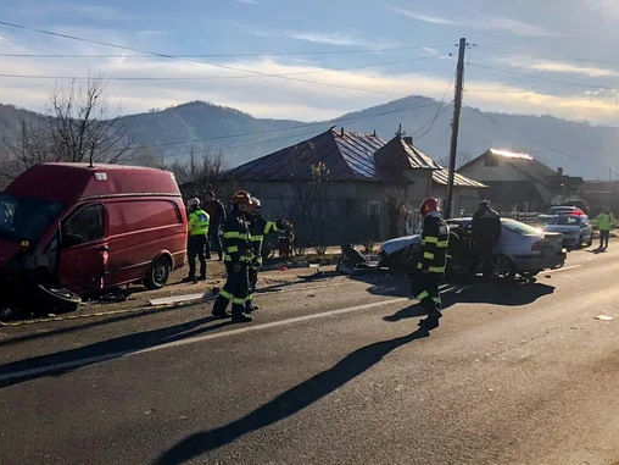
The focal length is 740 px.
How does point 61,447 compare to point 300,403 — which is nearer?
point 61,447

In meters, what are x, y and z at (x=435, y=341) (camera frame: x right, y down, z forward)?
(1.58, 1.36, 9.30)

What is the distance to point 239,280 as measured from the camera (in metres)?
10.1

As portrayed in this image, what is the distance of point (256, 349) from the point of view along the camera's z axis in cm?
842

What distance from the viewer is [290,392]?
6.71m

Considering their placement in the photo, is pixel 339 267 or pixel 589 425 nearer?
pixel 589 425

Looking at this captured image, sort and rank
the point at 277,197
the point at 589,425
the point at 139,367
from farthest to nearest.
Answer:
the point at 277,197 → the point at 139,367 → the point at 589,425

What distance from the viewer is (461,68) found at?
1113 inches

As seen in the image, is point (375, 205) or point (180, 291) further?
point (375, 205)

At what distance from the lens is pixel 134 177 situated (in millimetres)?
12668

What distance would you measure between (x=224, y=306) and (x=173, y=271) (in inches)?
193

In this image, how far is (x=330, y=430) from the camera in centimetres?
573

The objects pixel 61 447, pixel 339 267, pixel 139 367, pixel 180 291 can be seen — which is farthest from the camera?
pixel 339 267

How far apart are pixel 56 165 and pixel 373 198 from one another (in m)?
25.3

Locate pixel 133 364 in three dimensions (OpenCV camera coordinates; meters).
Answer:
(-1.79, 1.34, 7.55)

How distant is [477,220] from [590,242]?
1678 cm

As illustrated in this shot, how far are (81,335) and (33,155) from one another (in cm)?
1794

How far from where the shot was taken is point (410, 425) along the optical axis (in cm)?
594

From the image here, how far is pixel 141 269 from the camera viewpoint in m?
12.6

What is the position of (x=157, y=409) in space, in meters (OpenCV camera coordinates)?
(-1.24, 1.45, 6.08)

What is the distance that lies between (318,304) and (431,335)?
2786 mm

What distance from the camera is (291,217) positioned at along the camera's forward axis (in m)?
28.4

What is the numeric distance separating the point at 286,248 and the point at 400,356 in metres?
11.8
